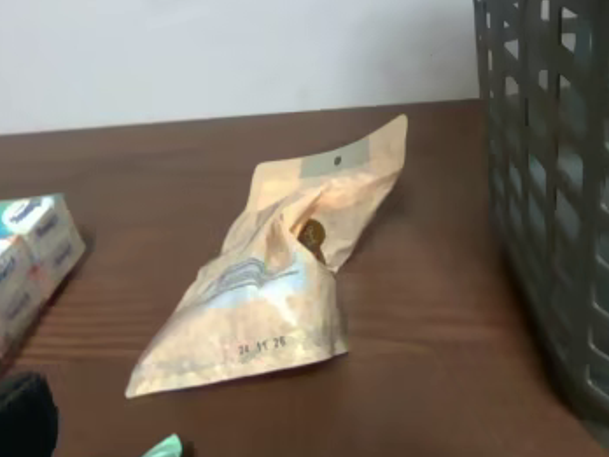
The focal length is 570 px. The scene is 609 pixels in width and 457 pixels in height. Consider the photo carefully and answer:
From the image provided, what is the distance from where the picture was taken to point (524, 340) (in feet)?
1.06

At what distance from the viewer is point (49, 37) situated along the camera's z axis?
60.2cm

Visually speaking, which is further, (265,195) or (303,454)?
(265,195)

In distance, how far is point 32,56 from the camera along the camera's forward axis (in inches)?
24.24

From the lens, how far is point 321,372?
1.062ft

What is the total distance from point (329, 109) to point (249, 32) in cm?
12.0

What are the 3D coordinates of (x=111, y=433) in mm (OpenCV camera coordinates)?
(-102, 108, 307)

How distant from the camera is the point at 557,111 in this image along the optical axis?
0.670 ft

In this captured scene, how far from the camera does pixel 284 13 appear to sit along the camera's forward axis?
1.872 ft

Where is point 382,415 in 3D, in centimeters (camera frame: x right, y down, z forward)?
(4.0, 9.6, 29.5)

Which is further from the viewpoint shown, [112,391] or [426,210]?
[426,210]

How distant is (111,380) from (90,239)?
16.4 centimetres

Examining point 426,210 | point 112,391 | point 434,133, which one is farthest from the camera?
point 434,133

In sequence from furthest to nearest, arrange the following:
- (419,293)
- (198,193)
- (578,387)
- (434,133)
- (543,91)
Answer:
(434,133) → (198,193) → (419,293) → (578,387) → (543,91)

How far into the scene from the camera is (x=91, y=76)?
62.5 cm

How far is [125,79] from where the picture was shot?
625 mm

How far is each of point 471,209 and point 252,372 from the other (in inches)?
8.82

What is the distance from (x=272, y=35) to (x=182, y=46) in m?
0.10

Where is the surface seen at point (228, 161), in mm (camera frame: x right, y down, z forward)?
(-73, -65, 552)

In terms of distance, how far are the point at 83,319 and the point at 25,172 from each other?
26.7 cm

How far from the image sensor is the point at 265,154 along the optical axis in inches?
21.95

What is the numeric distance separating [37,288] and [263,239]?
161 mm

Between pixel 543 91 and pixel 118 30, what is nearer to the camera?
pixel 543 91
